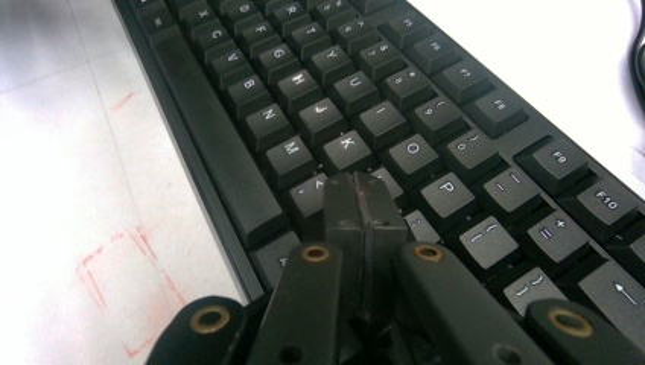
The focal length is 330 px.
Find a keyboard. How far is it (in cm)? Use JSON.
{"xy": [312, 88], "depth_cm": 13.4}
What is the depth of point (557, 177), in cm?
11.0
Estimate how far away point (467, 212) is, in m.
0.109
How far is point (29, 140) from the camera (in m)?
0.152
